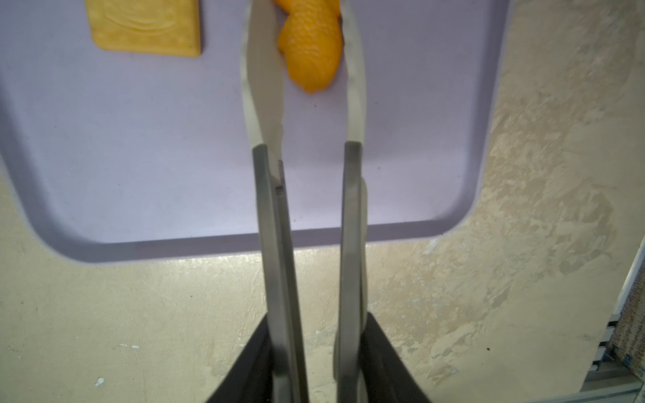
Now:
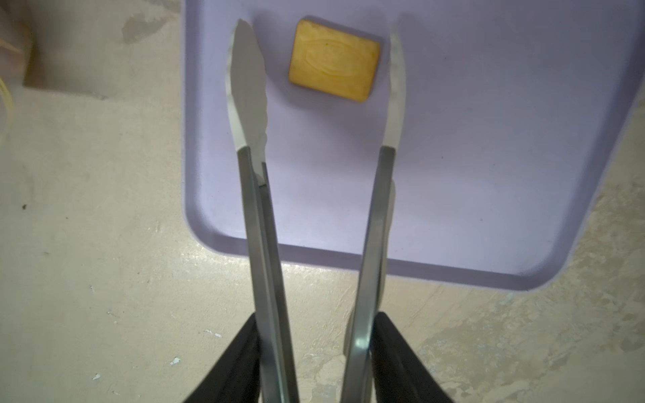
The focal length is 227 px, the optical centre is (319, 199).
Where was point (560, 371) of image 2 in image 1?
[503, 306]
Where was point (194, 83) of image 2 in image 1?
out of view
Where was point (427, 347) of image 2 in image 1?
hidden
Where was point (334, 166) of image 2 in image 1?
[195, 140]
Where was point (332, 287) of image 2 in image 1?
[239, 274]
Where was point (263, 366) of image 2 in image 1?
on the gripper
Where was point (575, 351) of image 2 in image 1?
[514, 284]
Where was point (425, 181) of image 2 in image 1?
[305, 137]
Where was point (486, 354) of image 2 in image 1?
[423, 306]
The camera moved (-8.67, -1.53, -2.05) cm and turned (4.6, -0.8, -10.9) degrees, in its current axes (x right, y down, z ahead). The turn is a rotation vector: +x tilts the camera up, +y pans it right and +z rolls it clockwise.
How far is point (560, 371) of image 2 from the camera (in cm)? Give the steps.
Same point in image 1: (503, 306)
Lens distortion: small, but non-square pixels can throw off triangulation
Depth ≈ 23.3 cm
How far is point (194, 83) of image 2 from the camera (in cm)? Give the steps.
Same point in image 1: out of view, so can't triangulate
Depth ≈ 16.4 cm
